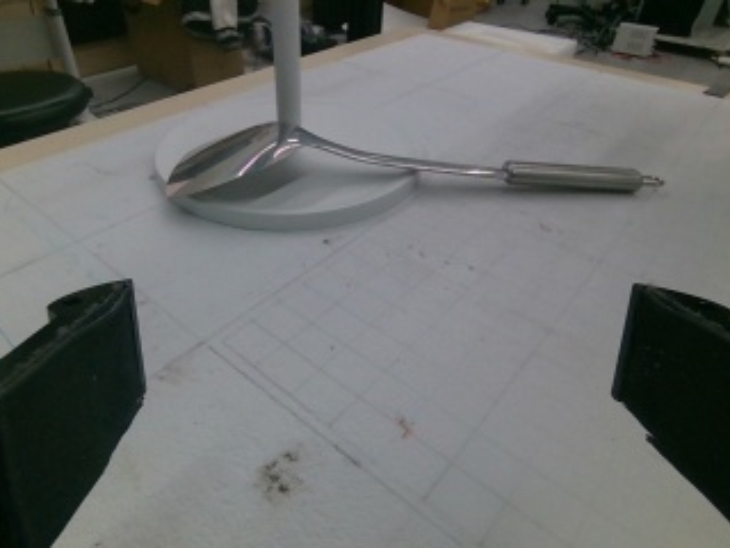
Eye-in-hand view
- The spot at (x=318, y=464) is how far from the camera?
(1) 32.5 cm
(2) 19.3 cm
- 2
- So how far away from us is the spot at (x=664, y=65) in this picture?
(1) 291.5 cm
(2) 586.1 cm
(3) 145.0 cm
- 1
- Is the spot at (x=633, y=33) set back farther from the camera than the spot at (x=62, y=268)?
(1) No
(2) Yes
- 2
- From the camera, how far is the spot at (x=676, y=494)?
(1) 19.7 cm
(2) 176.5 cm
(3) 40.9 cm
(4) 84.9 cm
- 1
- what is distance of the spot at (x=550, y=350) to the camera
(1) 25.0 cm
(2) 13.9 cm
- 1
